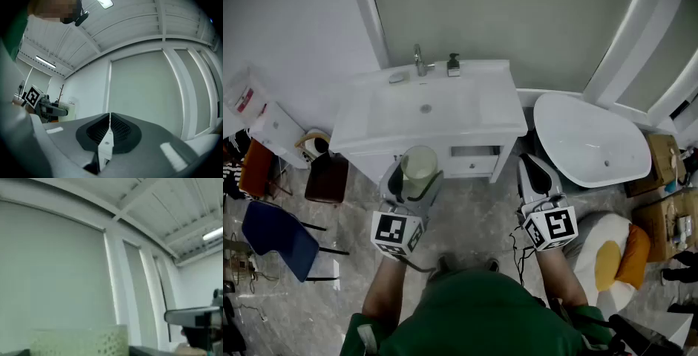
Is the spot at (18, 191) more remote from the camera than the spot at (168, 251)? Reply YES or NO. NO
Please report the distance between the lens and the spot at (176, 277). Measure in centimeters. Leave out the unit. 428
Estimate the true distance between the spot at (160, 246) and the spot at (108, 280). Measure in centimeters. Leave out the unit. 272
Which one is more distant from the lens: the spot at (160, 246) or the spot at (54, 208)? spot at (160, 246)
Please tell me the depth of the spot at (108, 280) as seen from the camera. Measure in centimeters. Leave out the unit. 187
